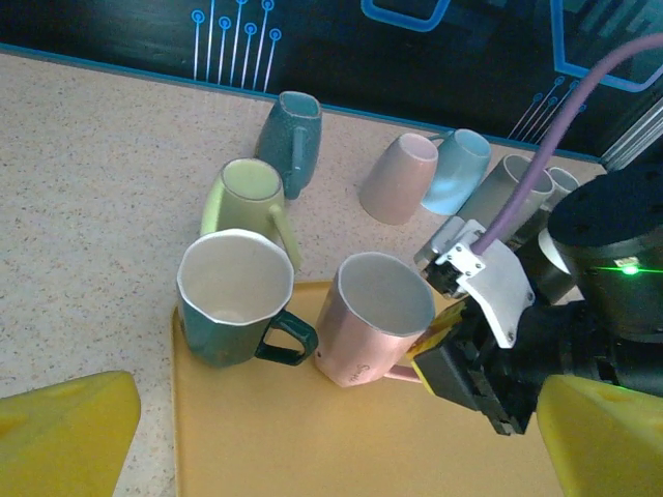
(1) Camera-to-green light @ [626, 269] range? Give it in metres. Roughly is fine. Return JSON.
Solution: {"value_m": 0.16}
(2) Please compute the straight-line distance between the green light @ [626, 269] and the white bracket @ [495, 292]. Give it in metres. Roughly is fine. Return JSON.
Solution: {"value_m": 0.09}
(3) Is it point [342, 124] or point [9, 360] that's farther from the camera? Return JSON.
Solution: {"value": "point [342, 124]"}
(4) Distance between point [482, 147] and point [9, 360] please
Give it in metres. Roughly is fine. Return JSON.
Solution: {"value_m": 0.55}
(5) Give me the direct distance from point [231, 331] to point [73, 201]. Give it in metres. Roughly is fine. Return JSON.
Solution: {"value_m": 0.27}
